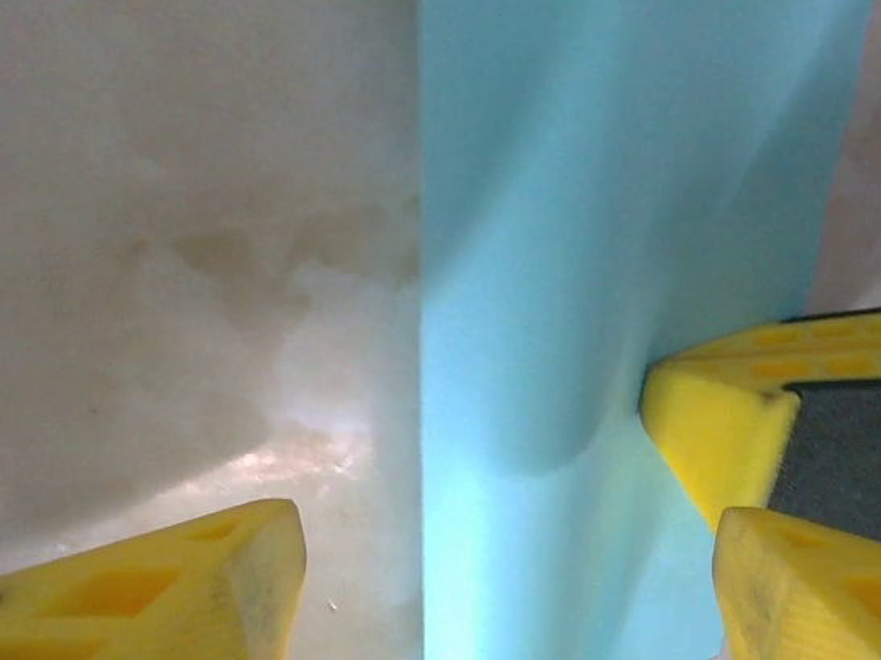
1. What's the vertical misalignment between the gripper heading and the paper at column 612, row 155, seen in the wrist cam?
0.044 m up
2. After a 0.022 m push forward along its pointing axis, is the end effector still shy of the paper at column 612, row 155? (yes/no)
yes
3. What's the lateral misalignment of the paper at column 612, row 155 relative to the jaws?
0.020 m to the right
